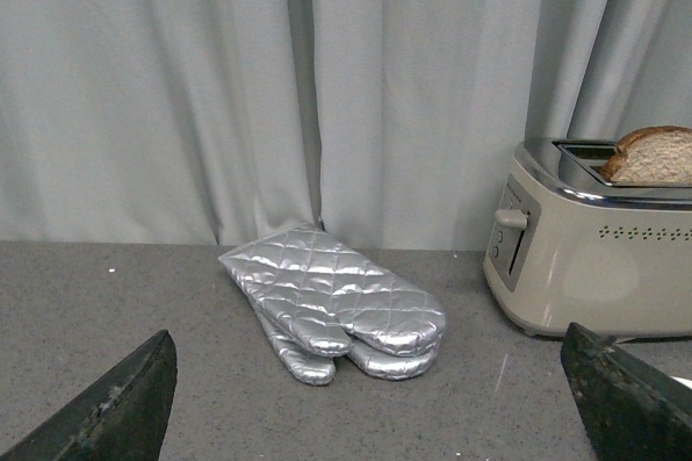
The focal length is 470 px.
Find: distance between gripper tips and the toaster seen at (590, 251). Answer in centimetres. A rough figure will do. 43 cm.
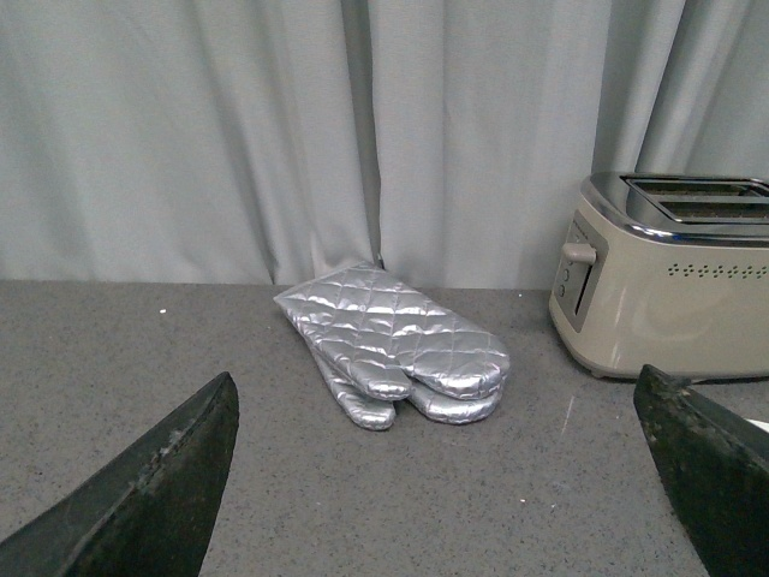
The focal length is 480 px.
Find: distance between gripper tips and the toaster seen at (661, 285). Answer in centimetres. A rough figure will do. 43 cm.
